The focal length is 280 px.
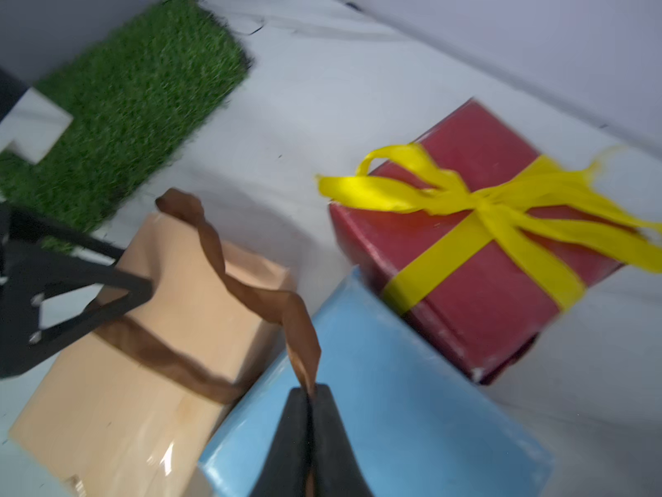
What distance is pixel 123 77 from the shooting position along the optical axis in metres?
0.321

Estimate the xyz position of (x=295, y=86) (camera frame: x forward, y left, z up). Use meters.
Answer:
(0.334, 0.044, 0.184)

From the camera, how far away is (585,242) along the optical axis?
0.175 meters

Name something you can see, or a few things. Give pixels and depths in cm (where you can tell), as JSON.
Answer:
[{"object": "light blue box", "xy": [408, 388], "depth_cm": 15.4}, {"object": "brown ribbon", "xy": [300, 335]}]

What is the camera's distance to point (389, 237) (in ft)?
0.611

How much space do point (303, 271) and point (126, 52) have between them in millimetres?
358

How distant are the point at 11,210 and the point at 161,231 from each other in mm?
86

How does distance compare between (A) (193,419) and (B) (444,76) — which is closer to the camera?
(A) (193,419)

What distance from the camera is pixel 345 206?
0.639 feet

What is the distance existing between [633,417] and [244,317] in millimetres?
279

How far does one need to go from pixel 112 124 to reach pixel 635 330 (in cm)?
52.8

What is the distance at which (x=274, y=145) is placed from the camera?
0.307 meters

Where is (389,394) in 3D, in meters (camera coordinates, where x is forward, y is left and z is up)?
(0.154, -0.030, -0.072)

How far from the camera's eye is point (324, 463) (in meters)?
0.064

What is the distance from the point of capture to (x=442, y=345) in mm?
168

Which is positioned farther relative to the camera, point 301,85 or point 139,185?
point 301,85

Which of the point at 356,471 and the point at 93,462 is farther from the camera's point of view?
the point at 93,462

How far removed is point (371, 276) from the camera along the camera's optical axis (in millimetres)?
209
